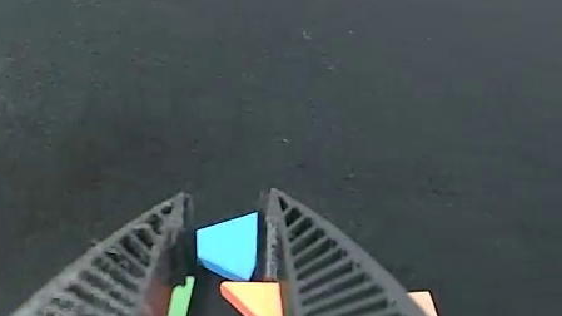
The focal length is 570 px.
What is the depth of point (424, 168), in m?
0.259
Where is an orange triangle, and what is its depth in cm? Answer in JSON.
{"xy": [262, 307], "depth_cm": 19.7}
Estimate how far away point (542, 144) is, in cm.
27.0
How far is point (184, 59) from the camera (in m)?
0.300
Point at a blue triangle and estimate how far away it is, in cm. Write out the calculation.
Position in the image: (225, 245)
Edges: (228, 220), (228, 279)
Apparent size = 279 - 220 = 59 px
Real size: about 2.2 cm
Depth = focal length * real size / apparent size = 570 * 2.2 / 59 = 21.3 cm
